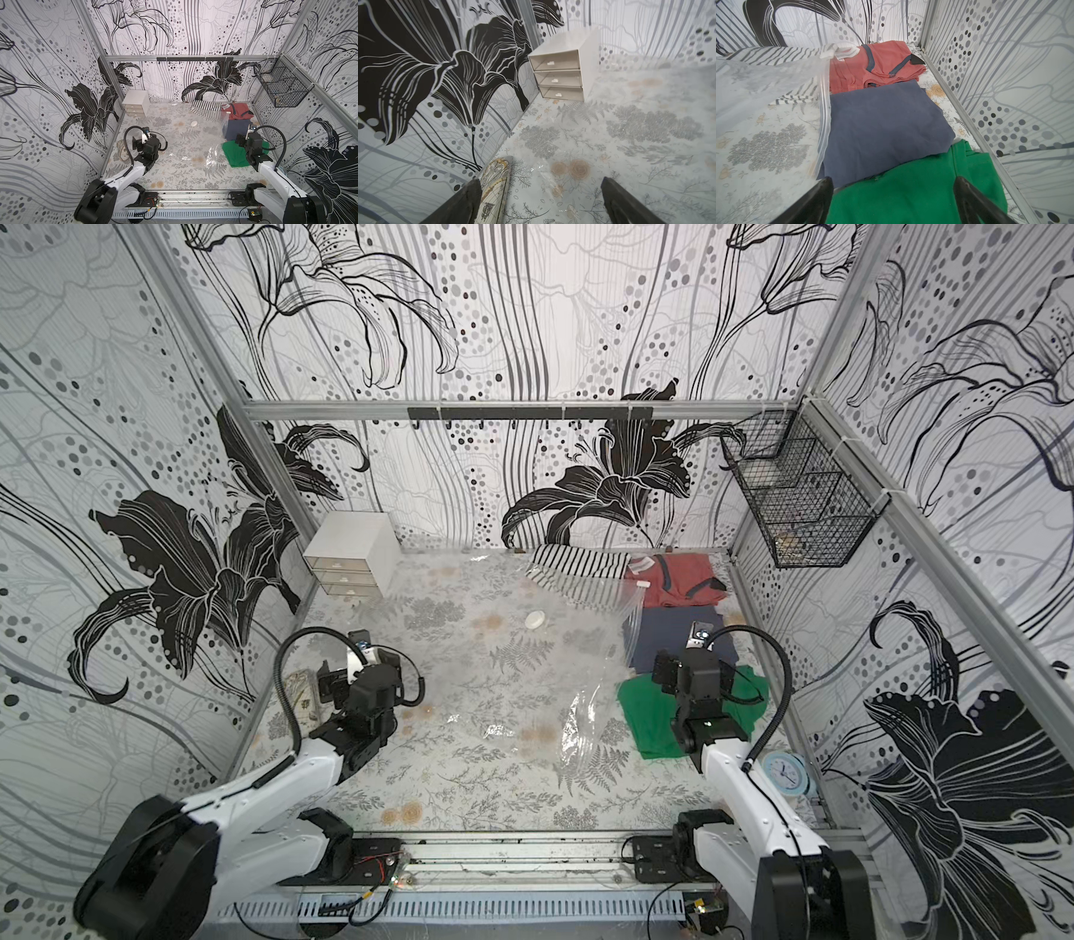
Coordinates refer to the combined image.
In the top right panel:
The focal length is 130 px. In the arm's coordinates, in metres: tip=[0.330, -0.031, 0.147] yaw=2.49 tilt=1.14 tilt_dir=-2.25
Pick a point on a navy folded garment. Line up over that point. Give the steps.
Navy folded garment: pixel (884, 126)
Spot straight below the gripper: (888, 200)
Offset right in the image: about -0.012 m
Offset up in the image: about 0.108 m
Image right, in the arm's axes = (cos(yaw), sin(yaw)) = (cos(2.49), sin(2.49)) = (-0.795, 0.606)
Image up, in the arm's axes = (-sin(yaw), cos(yaw)) = (-0.606, -0.795)
Move = offset right * image right + offset up * image up = -0.012 * (-0.795, 0.606) + 0.108 * (-0.606, -0.795) = (-0.056, -0.093) m
Target = tip + move = (0.330, -0.031) + (-0.056, -0.093) = (0.274, -0.124) m
Distance to move = sqrt((-0.056)^2 + (-0.093)^2) = 0.109 m
Lined up before the move (within 0.02 m)? 0.109 >= 0.02, so no
